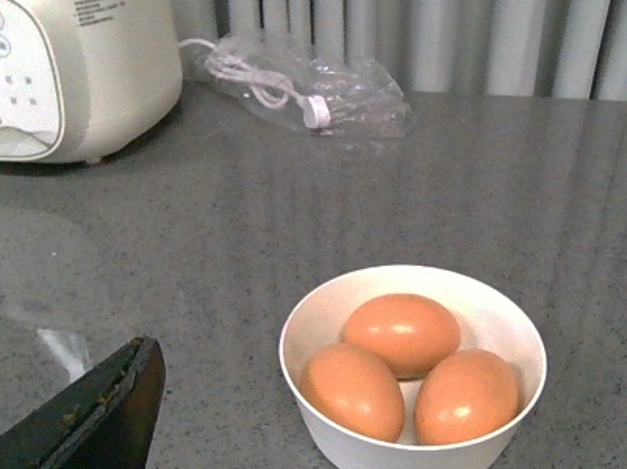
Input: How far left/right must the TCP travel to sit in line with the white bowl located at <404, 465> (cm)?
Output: 1.1 cm right
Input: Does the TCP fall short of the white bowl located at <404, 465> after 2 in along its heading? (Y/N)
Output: Y
